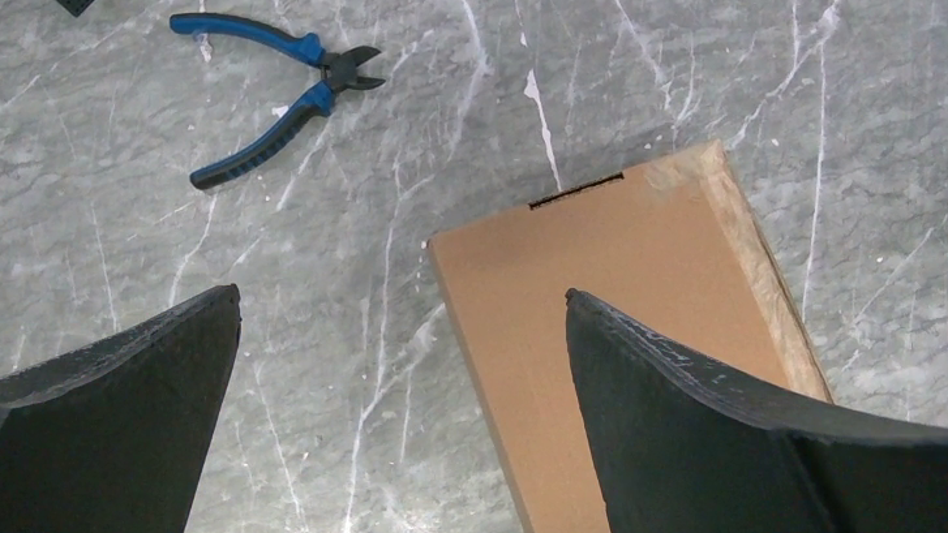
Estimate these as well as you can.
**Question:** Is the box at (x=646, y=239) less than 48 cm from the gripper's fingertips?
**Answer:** yes

